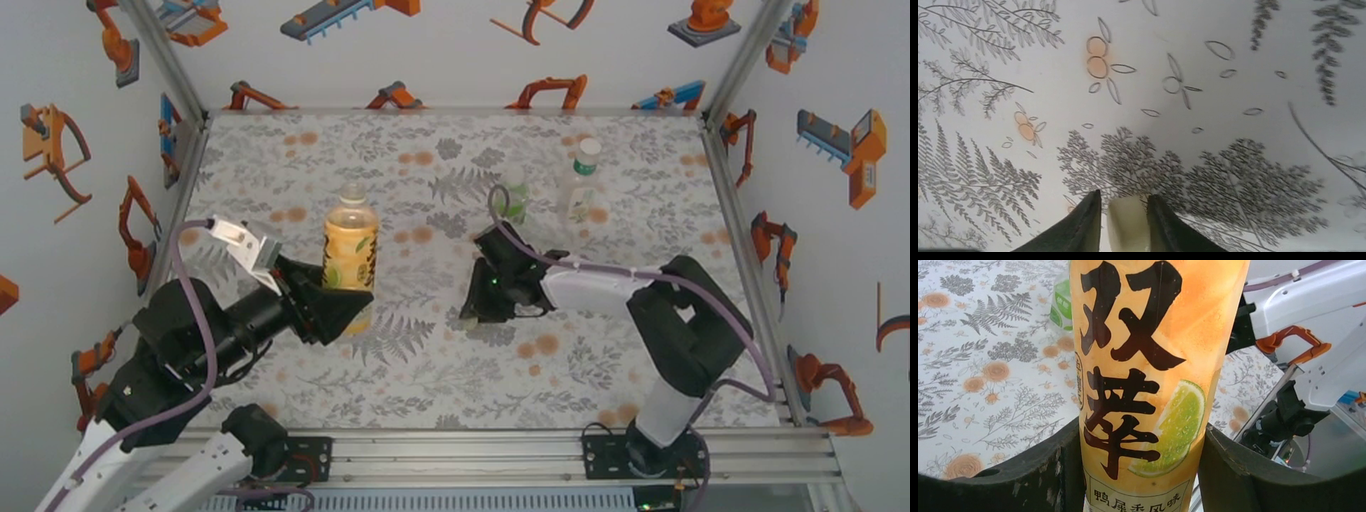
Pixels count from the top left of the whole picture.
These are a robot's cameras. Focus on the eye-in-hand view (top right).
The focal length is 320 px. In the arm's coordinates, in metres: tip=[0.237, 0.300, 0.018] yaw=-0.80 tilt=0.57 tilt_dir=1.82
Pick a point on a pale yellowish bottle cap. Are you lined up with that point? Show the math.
Pale yellowish bottle cap: pixel (1127, 229)
Going straight down, the gripper lands at: (1128, 195)
Gap right in the picture ~ 0.005 m
Gap up in the picture ~ -0.012 m
Picture right, in the arm's axes = (cos(yaw), sin(yaw)) = (cos(-0.80), sin(-0.80)) = (0.697, -0.717)
Picture up, in the arm's axes = (-sin(yaw), cos(yaw)) = (0.717, 0.697)
Move = gap right * picture right + gap up * picture up = 0.005 * (0.697, -0.717) + (-0.012) * (0.717, 0.697) = (-0.005, -0.012) m
Target = tip + move = (0.237, 0.300) + (-0.005, -0.012) = (0.232, 0.288) m
Distance to move = sqrt((-0.005)**2 + (-0.012)**2) = 0.013 m
Lined up (within 0.02 m)? 0.013 < 0.02, so yes
